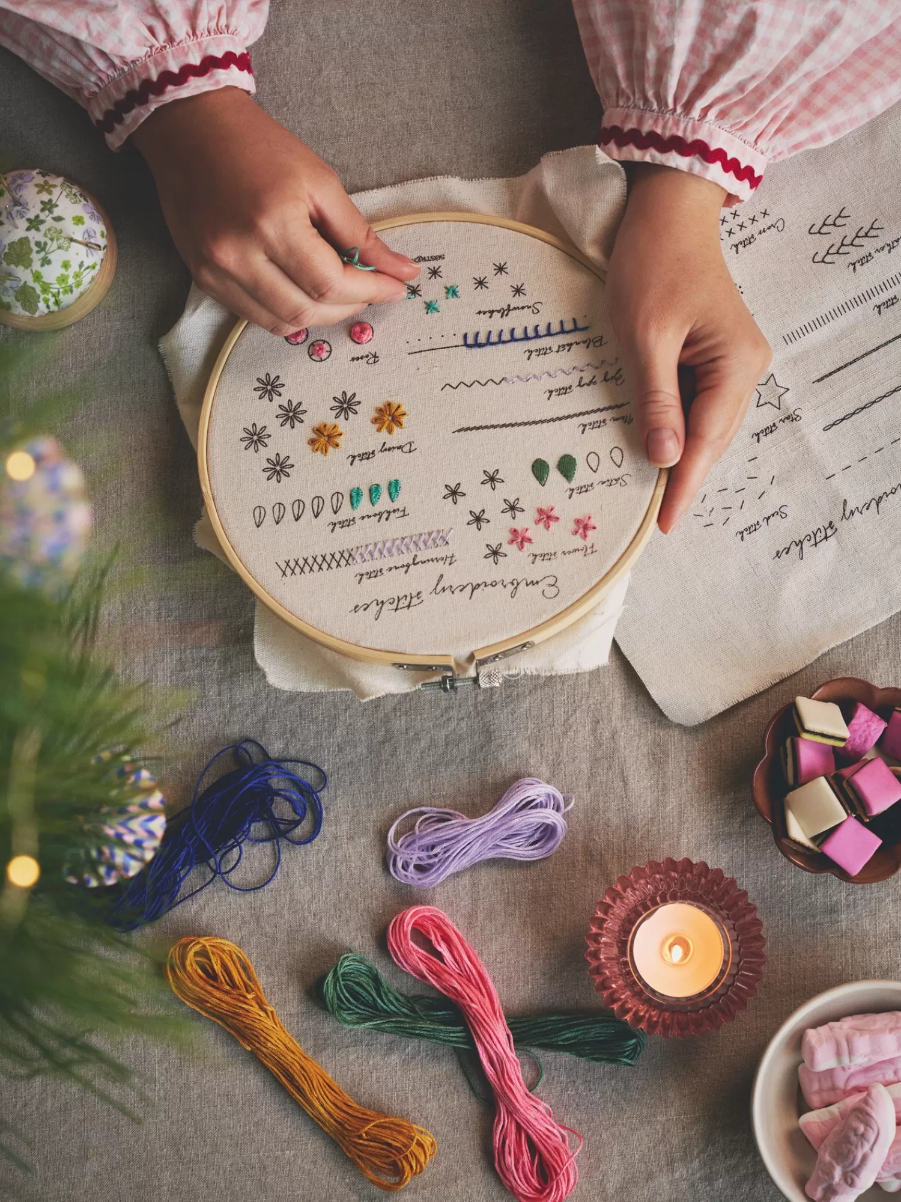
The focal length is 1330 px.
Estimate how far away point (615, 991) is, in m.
0.556
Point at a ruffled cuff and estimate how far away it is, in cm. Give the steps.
Position in the image: (168, 82)
Opposite edges: (90, 115), (244, 48)
Apparent size = √((244 − 90)² + (115 − 48)²) = 168 px
True size ≈ 6.8 cm
Distance = focal length × true size / apparent size = 1330 × 6.8 / 168 = 53.8 cm
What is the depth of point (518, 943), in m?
0.584
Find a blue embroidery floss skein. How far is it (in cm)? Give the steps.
Position in the image: (224, 830)
Opposite edges: (109, 922), (313, 763)
Apparent size = √((313 − 109)² + (922 − 763)²) = 259 px
True size ≈ 11.4 cm
Distance = focal length × true size / apparent size = 1330 × 11.4 / 259 = 58.5 cm
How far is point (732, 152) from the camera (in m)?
0.544
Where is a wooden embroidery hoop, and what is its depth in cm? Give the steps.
Position in the image: (406, 656)
Opposite edges: (373, 223), (485, 663)
Apparent size = √((485 − 373)² + (663 − 223)²) = 454 px
True size ≈ 18.1 cm
Distance = focal length × true size / apparent size = 1330 × 18.1 / 454 = 53.0 cm
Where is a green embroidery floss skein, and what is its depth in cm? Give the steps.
Position in the image: (448, 1024)
Opposite edges: (316, 990), (643, 1048)
Apparent size = √((643 − 316)² + (1048 − 990)²) = 332 px
True size ≈ 14.3 cm
Distance = focal length × true size / apparent size = 1330 × 14.3 / 332 = 57.3 cm
